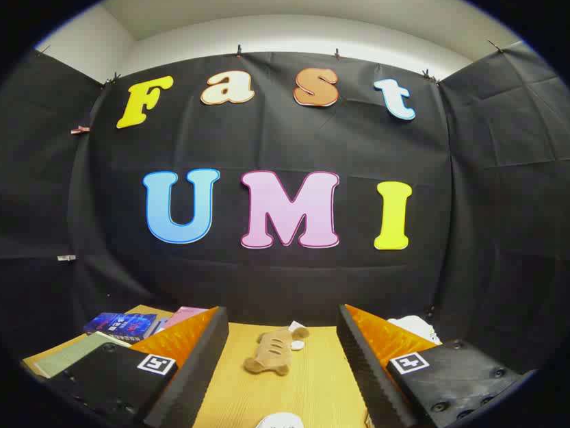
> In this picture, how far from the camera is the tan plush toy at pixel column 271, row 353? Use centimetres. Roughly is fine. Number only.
47
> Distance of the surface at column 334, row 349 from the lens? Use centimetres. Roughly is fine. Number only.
54
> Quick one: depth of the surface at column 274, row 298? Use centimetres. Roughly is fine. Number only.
81
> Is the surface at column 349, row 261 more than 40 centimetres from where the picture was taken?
yes
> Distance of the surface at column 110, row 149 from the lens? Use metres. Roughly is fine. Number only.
0.81
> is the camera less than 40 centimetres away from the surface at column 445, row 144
no
